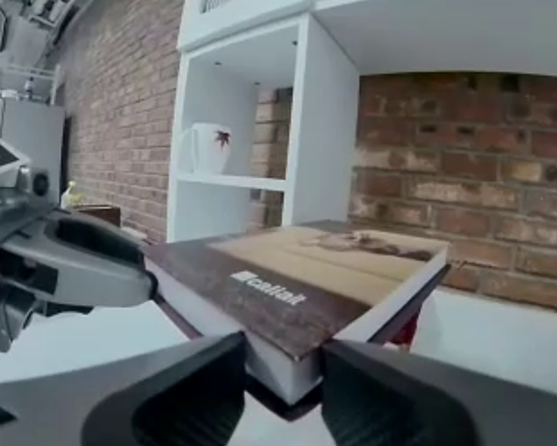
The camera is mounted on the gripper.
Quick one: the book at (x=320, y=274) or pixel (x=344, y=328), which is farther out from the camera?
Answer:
book at (x=320, y=274)
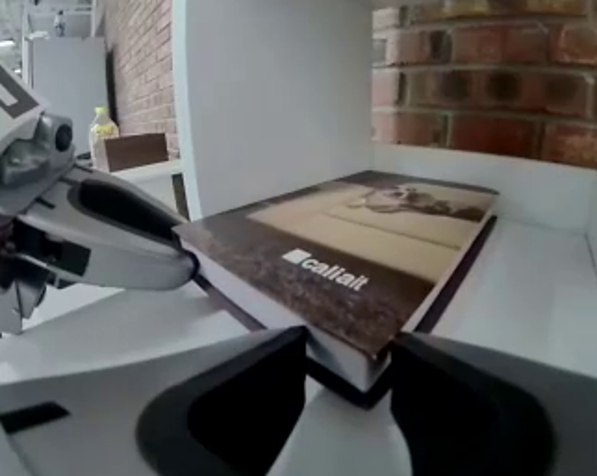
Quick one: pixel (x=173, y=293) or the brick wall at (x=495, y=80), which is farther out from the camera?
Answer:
brick wall at (x=495, y=80)
